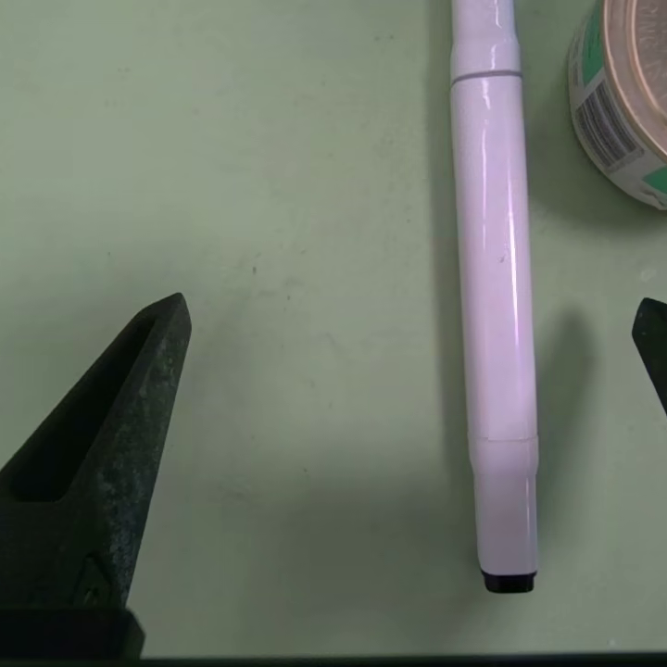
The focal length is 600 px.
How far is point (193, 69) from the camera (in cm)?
14.9
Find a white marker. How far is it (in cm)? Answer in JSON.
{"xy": [486, 66], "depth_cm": 12.8}
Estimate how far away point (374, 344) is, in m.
0.15
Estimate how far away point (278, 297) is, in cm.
15.0
